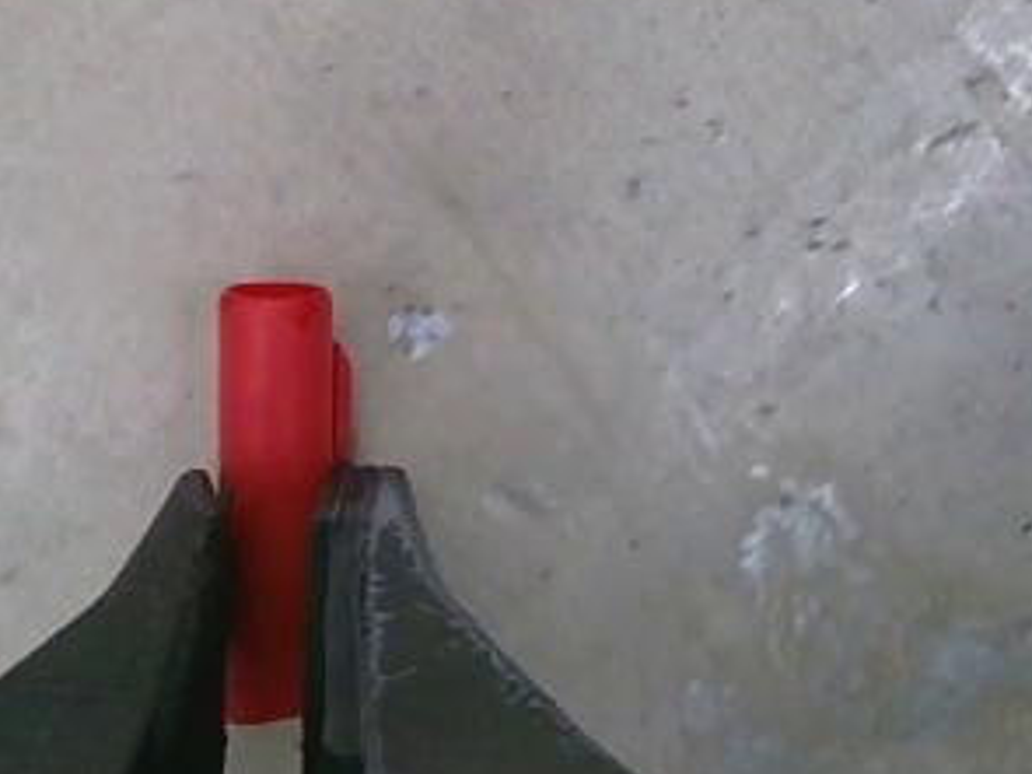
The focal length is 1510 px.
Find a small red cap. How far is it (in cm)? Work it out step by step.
Position in the image: (278, 372)
Edge pixels: (285, 281), (285, 719)
Size in pixels = 719 - 281 = 438 px
Actual size ≈ 4.2 cm
Distance = focal length · actual size / size in pixels = 1510 · 4.2 / 438 = 14.5 cm
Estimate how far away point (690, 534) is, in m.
0.160
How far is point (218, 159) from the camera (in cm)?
15.4
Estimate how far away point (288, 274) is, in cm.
15.6
